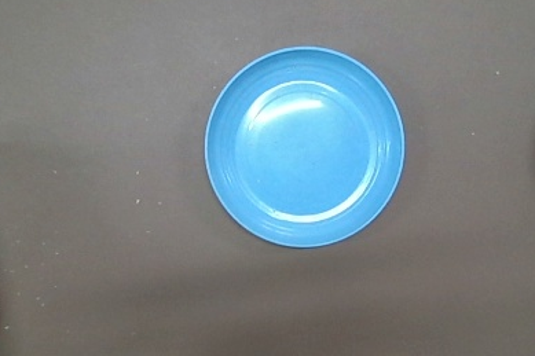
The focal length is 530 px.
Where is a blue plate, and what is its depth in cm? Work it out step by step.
Location: (304, 132)
Opposite edges: (304, 47), (304, 246)
Apparent size = 246 - 47 = 199 px
Physical size ≈ 19.9 cm
Distance from the camera = focal length * physical size / apparent size = 530 * 19.9 / 199 = 53.0 cm
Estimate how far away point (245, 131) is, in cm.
54.1
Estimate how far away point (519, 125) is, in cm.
55.2
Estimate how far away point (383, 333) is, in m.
0.574
